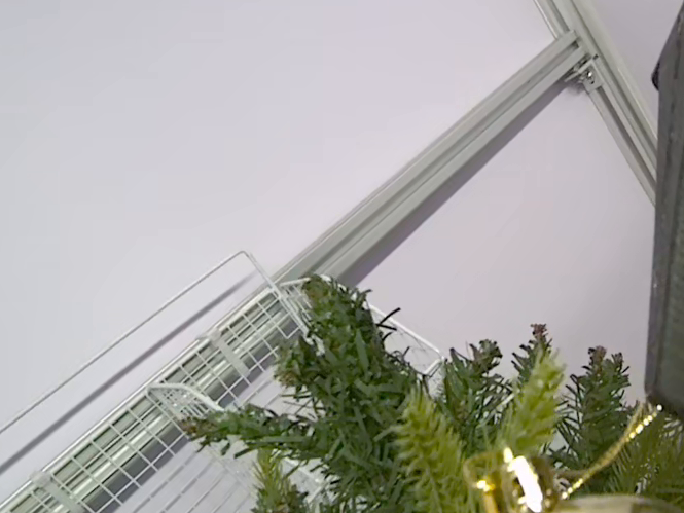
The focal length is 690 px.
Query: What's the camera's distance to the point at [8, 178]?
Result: 56.0 centimetres
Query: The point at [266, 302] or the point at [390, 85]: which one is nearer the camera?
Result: The point at [266, 302]
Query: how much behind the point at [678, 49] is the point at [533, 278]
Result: 60.2 centimetres
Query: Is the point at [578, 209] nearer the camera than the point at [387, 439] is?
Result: No
